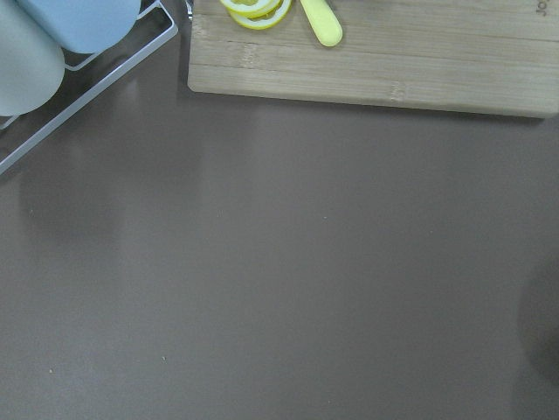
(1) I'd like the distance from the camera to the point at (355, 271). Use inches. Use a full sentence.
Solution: Seen from the camera, the point at (355, 271) lies at a depth of 15.0 inches.
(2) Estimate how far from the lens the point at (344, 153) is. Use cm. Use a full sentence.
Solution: From where the picture was taken, the point at (344, 153) is about 37.9 centimeters away.
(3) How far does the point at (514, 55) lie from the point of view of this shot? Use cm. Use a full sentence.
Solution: Measured from the camera, the point at (514, 55) is 36.0 centimeters away.
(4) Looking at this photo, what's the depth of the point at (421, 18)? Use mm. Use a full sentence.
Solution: The camera sees the point at (421, 18) at a depth of 361 millimeters.
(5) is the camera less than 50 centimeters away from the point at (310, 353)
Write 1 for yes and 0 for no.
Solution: 1
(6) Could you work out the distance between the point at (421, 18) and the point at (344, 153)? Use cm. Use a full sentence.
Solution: Between the point at (421, 18) and the point at (344, 153), the distance is 13.5 centimeters.
